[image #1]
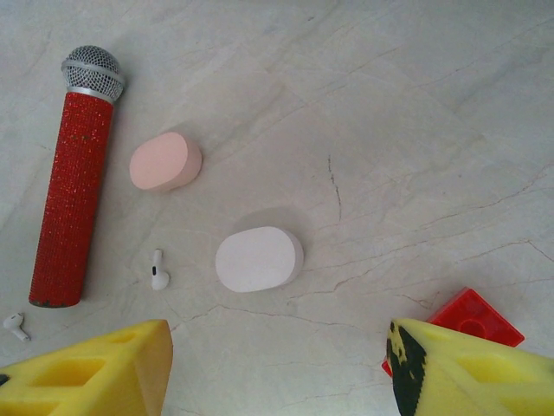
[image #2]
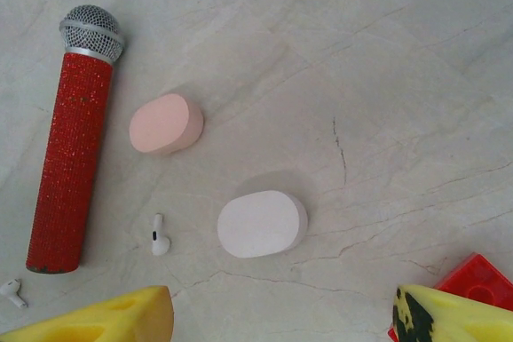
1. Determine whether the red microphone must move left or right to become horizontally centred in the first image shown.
right
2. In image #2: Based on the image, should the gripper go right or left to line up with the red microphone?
left
